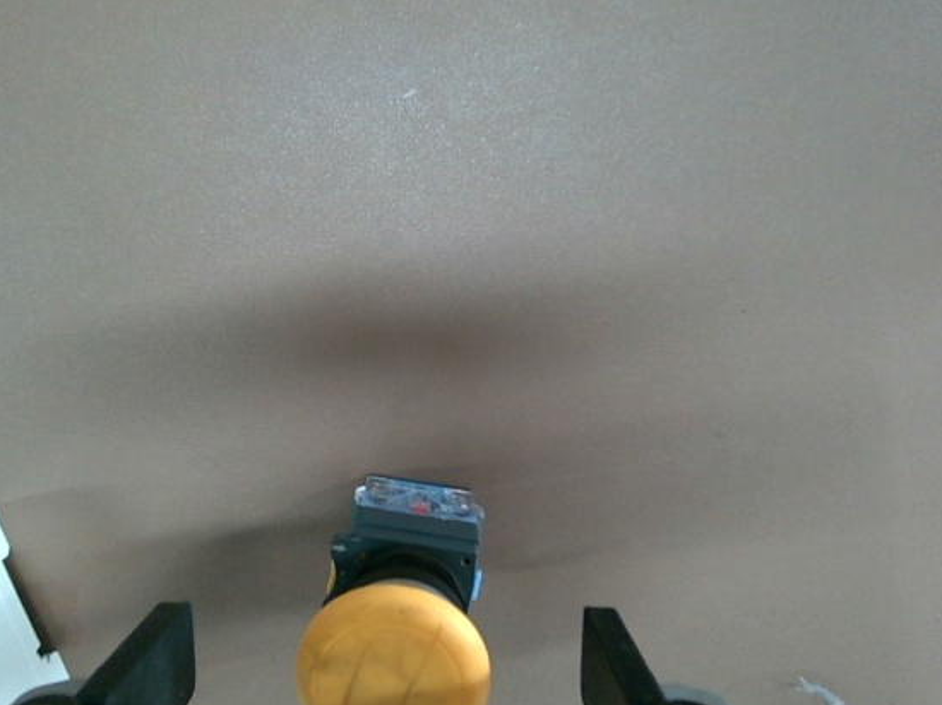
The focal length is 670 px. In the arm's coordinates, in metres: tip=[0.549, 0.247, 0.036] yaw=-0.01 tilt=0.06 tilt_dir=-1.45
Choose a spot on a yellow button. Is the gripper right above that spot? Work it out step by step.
Yellow button: pixel (393, 664)
Spot straight below the gripper: (393, 625)
Offset right in the picture ≈ 0.002 m
Offset up in the picture ≈ 0.013 m (as if seen from straight overhead; perspective puts the point's pixel below the landing spot)
Picture right, in the arm's axes = (cos(yaw), sin(yaw)) = (cos(-0.01), sin(-0.01)) = (1.000, -0.010)
Picture up, in the arm's axes = (-sin(yaw), cos(yaw)) = (0.010, 1.000)
Move = offset right · picture right + offset up · picture up = 0.002 · (1.000, -0.010) + 0.013 · (0.010, 1.000) = (0.002, 0.013) m
Goal = tip + move = (0.549, 0.247) + (0.002, 0.013) = (0.551, 0.260) m
Length of the move = √(0.002² + 0.013²) = 0.013 m
Lined up (within 0.02 m)? 0.013 < 0.02, so yes
